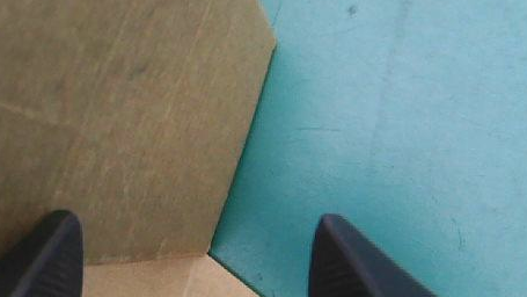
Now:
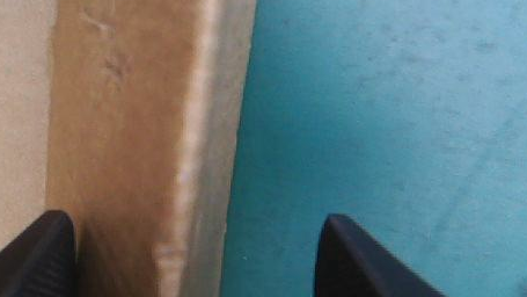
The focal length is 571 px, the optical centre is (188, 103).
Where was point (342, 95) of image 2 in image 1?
out of view
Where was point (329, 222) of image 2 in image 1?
on the gripper
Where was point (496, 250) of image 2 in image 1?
out of view
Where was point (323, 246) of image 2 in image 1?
on the gripper
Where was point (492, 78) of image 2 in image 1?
out of view
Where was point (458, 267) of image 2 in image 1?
out of view
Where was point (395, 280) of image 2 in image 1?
on the gripper
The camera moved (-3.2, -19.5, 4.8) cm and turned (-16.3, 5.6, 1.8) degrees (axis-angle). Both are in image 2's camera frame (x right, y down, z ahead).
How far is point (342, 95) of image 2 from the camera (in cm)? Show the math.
In image 1: out of view, so can't triangulate
Depth ~ 18.1 cm
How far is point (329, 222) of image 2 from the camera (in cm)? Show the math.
In image 1: it moves with the camera, so can't triangulate
Depth ~ 11.4 cm
